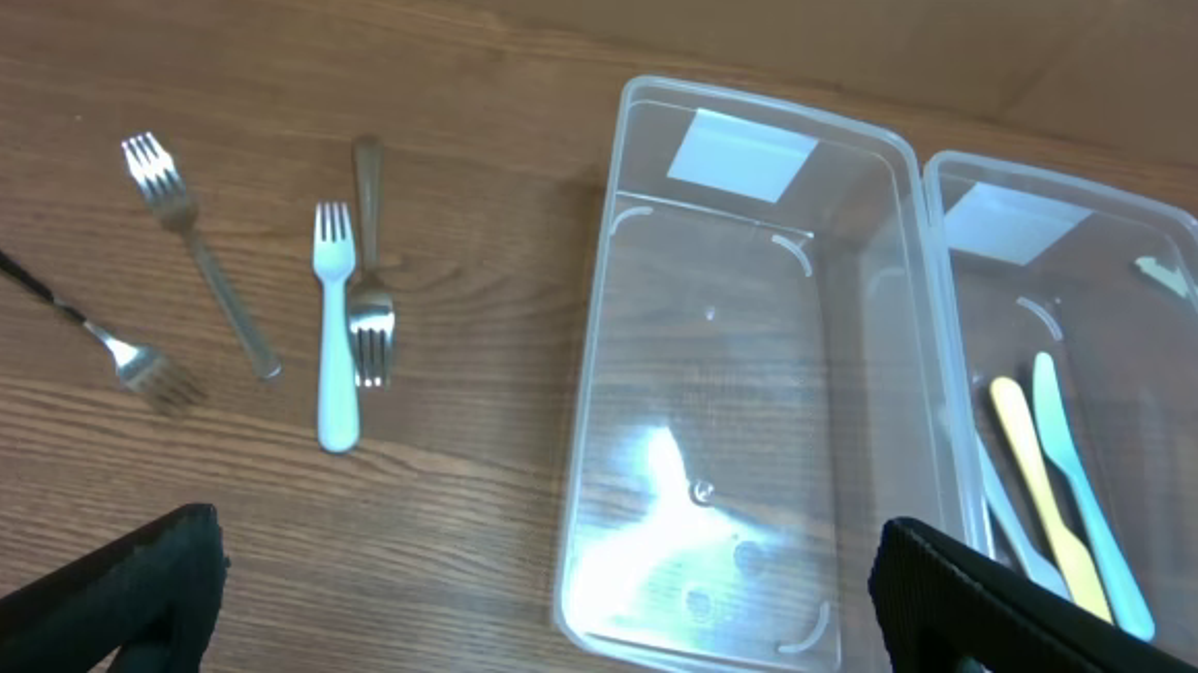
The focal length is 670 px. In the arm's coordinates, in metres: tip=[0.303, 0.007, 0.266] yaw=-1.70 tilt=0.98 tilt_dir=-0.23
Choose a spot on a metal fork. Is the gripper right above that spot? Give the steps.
Metal fork: at (199, 250)
Going straight down, the gripper lands at: (456, 642)
Error right in the picture ≈ -0.175 m
Error up in the picture ≈ 0.211 m
Picture right, in the arm's axes = (cos(yaw), sin(yaw)) = (cos(-1.70), sin(-1.70)) = (-0.129, -0.992)
Picture up, in the arm's axes = (-sin(yaw), cos(yaw)) = (0.992, -0.129)
Move = error right × picture right + error up × picture up = -0.175 × (-0.129, -0.992) + 0.211 × (0.992, -0.129) = (0.232, 0.146) m
Target = tip + move = (0.303, 0.007) + (0.232, 0.146) = (0.535, 0.153) m
Distance to move = √(0.232² + 0.146²) = 0.274 m
Lined up (within 0.02 m)? 0.274 ≥ 0.02, so no
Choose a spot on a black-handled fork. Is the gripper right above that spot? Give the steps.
Black-handled fork: at (67, 312)
Going straight down, the gripper lands at: (456, 642)
Error right in the picture ≈ -0.234 m
Error up in the picture ≈ 0.161 m
Picture right, in the arm's axes = (cos(yaw), sin(yaw)) = (cos(-1.70), sin(-1.70)) = (-0.129, -0.992)
Picture up, in the arm's axes = (-sin(yaw), cos(yaw)) = (0.992, -0.129)
Move = error right × picture right + error up × picture up = -0.234 × (-0.129, -0.992) + 0.161 × (0.992, -0.129) = (0.190, 0.211) m
Target = tip + move = (0.303, 0.007) + (0.190, 0.211) = (0.493, 0.218) m
Distance to move = √(0.190² + 0.211²) = 0.284 m
Lined up (within 0.02 m)? 0.284 ≥ 0.02, so no
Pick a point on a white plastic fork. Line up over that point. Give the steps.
White plastic fork: at (335, 333)
Going straight down, the gripper lands at: (456, 642)
Error right in the picture ≈ -0.084 m
Error up in the picture ≈ 0.159 m
Picture right, in the arm's axes = (cos(yaw), sin(yaw)) = (cos(-1.70), sin(-1.70)) = (-0.129, -0.992)
Picture up, in the arm's axes = (-sin(yaw), cos(yaw)) = (0.992, -0.129)
Move = error right × picture right + error up × picture up = -0.084 × (-0.129, -0.992) + 0.159 × (0.992, -0.129) = (0.169, 0.063) m
Target = tip + move = (0.303, 0.007) + (0.169, 0.063) = (0.472, 0.070) m
Distance to move = √(0.169² + 0.063²) = 0.180 m
Lined up already (within 0.02 m)? 0.180 ≥ 0.02, so no
